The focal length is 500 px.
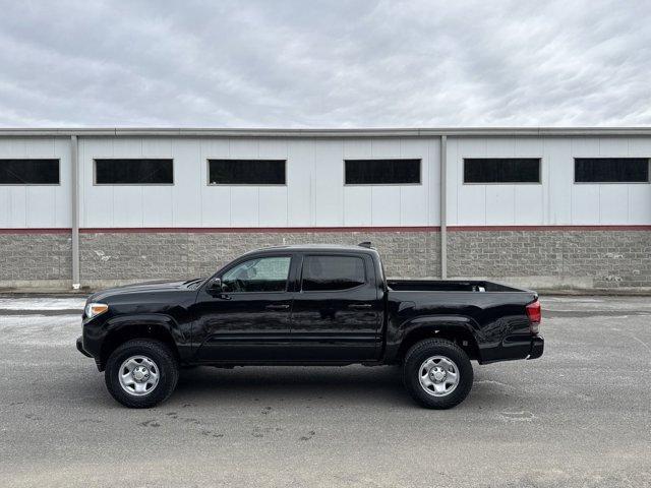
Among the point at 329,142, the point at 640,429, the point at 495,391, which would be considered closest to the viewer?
the point at 640,429

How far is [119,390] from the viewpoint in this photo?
18.0ft

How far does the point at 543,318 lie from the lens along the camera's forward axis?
451 inches

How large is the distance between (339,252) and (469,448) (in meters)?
2.50

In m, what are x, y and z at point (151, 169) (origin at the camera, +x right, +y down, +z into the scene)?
(-5.83, -2.50, 16.77)

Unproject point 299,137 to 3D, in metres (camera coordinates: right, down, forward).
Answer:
(-0.87, -3.56, 16.83)

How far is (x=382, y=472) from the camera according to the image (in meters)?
3.98

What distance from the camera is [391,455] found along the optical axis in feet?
14.1

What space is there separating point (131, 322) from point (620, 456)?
4.91 metres

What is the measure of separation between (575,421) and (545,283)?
1281 centimetres

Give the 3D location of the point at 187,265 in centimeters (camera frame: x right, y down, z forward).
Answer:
(-461, 73, 1680)

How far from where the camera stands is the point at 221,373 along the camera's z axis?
23.0 ft

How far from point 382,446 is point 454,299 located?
188cm

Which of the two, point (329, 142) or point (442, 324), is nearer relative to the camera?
point (442, 324)

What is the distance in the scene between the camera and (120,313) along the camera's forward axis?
5578mm

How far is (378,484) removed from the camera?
3789 mm

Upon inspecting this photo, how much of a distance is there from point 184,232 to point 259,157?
11.7 ft

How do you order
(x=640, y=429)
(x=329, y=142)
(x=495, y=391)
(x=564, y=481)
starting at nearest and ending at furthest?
(x=564, y=481), (x=640, y=429), (x=495, y=391), (x=329, y=142)

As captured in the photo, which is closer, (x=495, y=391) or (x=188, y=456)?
(x=188, y=456)

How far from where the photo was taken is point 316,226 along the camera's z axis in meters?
16.9

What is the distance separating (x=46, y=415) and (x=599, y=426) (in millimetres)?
5639

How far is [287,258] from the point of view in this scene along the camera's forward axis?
231 inches

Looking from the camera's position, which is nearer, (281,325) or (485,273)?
(281,325)
